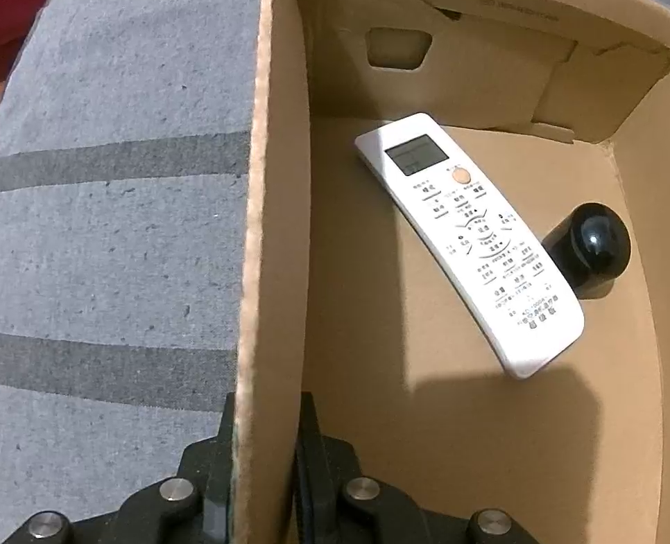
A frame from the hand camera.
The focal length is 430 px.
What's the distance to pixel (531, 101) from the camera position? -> approximately 20.4cm
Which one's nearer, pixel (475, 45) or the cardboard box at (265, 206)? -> the cardboard box at (265, 206)
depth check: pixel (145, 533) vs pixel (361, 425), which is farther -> pixel (361, 425)
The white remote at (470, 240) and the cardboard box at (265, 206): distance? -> approximately 12.3cm
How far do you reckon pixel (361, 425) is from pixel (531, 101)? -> approximately 18.8cm
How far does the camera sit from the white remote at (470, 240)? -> approximately 17.8cm
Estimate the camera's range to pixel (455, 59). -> approximately 18.2cm
